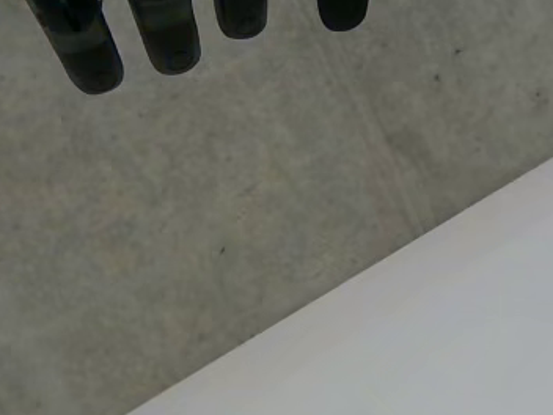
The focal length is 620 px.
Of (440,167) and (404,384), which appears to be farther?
(440,167)

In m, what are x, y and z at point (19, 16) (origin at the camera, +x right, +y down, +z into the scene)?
(-0.238, -0.178, 0.634)

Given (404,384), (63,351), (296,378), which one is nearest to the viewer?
(404,384)

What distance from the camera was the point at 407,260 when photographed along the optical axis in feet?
2.138

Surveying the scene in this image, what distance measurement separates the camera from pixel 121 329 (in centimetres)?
66.1

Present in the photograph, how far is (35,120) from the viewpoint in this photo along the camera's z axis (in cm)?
64.0

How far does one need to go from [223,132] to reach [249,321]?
205 millimetres

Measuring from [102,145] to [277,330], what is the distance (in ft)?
0.844

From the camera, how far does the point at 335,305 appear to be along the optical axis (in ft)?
2.075

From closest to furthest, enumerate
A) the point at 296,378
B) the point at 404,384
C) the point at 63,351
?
the point at 404,384 < the point at 296,378 < the point at 63,351

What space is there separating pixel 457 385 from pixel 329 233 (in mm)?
347

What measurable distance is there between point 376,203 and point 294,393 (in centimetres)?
28.7

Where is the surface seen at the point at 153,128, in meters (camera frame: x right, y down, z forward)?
(-0.123, -0.079, 0.658)

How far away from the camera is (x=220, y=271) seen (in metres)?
0.676

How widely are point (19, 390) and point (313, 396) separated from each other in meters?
0.346

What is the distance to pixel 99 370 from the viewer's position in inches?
25.97

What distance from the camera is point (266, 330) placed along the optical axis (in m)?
0.677

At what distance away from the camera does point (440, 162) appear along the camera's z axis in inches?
28.07

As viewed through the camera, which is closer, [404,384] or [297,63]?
[404,384]

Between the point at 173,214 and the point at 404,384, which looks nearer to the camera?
the point at 404,384

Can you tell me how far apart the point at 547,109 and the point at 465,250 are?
0.269 m

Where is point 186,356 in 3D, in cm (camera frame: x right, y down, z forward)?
(-9.6, 16.1, 67.4)

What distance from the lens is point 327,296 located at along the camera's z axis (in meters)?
0.680
